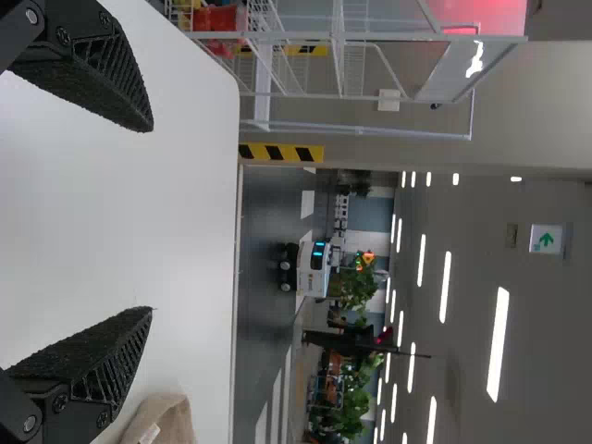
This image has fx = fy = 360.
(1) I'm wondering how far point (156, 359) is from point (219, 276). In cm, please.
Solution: I get 19.9 cm.
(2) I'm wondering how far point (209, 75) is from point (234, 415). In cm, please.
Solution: I get 368.4 cm.
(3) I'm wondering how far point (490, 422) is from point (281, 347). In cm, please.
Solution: I get 298.2 cm.
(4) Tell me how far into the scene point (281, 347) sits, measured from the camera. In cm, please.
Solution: Approximately 576.4 cm.
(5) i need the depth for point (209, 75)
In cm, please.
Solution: That's 50.8 cm.
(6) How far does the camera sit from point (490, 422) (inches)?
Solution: I'd say 156.8 in.
